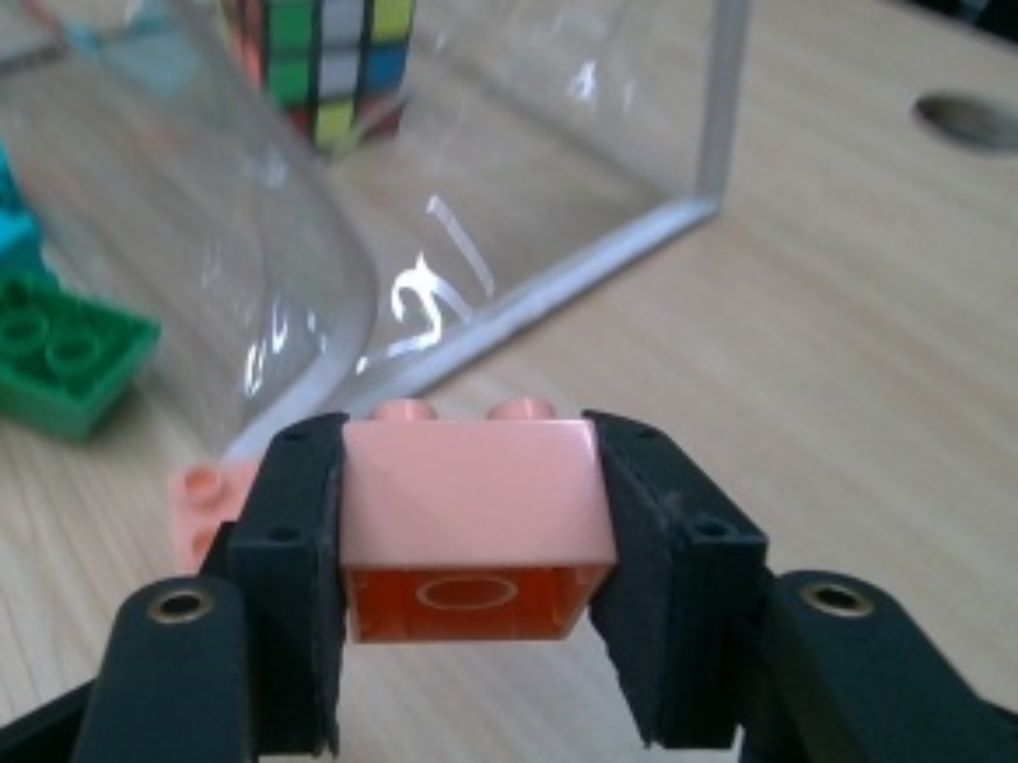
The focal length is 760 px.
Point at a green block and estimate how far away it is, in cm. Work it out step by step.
Position in the image: (43, 351)
Edge pixels: (15, 419), (64, 291)
Size in the image = √((64 − 15)² + (419 − 291)²) = 137 px
Physical size ≈ 3.5 cm
Depth = focal length × physical size ÷ size in the image = 760 × 3.5 ÷ 137 = 19.4 cm
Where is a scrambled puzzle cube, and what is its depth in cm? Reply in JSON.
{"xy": [323, 47], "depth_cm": 25.5}
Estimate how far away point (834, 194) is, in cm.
28.5
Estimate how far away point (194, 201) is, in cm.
26.5
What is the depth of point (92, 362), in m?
0.19
